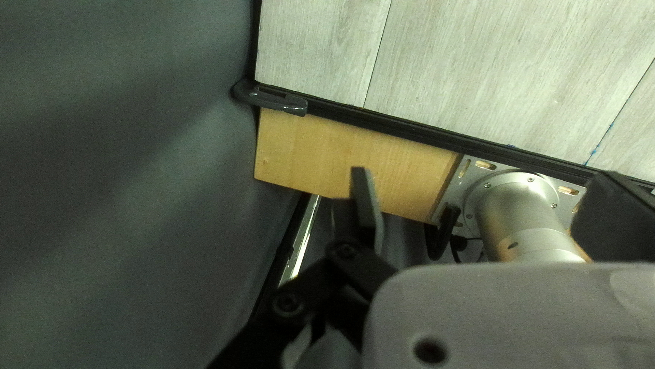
If you stretched a string from point (x=438, y=280) straight to point (x=119, y=24), how long would it be (mm)?

309 millimeters

From this vantage point, how far off is point (x=581, y=242) (mm)?

146 millimeters

Let me know whether point (x=438, y=280) is farther from the camera than 100 millimeters.

no

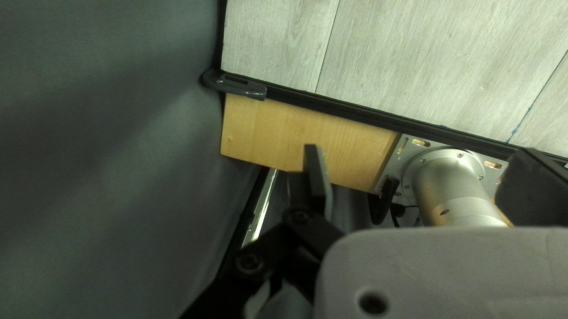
If you stretched a string from point (x=416, y=284) straight to point (x=456, y=240), how long would it be (mm)?

18 millimeters

From this vantage point, how far off is point (x=282, y=91) (mm)?

499 millimeters

Let me know whether point (x=310, y=214) is farther from the camera than 240 millimeters.

no

